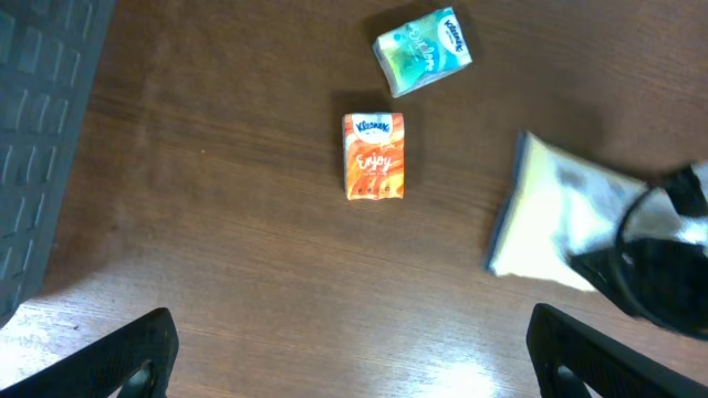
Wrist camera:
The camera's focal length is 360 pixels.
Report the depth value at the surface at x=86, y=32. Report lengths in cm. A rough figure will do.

About 28 cm from the camera.

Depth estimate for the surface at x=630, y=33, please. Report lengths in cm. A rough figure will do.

Around 36 cm.

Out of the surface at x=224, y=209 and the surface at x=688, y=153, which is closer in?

Should be the surface at x=224, y=209.

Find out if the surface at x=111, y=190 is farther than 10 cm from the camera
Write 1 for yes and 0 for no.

1

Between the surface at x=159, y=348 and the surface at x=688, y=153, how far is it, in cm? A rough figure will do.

My estimate is 50 cm.

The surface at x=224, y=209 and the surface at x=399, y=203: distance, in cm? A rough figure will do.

I'd say 16 cm.

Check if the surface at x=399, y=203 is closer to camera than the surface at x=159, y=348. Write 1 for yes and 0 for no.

0

